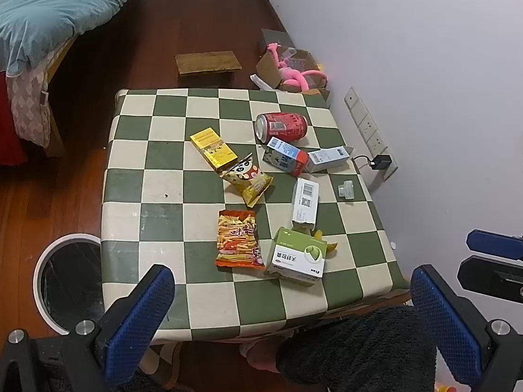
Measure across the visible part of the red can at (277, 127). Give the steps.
Actual size ≈ 11.7 cm
Edge pixels: (254, 129), (307, 125)
Size in pixels = √((307 - 254)² + (129 - 125)²) = 53 px
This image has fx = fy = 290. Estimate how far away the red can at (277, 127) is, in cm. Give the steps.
Depth = focal length · actual size / size in pixels = 290 · 11.7 / 53 = 64.0 cm
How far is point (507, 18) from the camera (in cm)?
49.5
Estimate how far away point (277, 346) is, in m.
0.605
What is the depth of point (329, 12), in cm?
126.9
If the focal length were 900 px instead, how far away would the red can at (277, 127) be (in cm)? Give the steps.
Depth = focal length · actual size / size in pixels = 900 · 11.7 / 53 = 198.7 cm
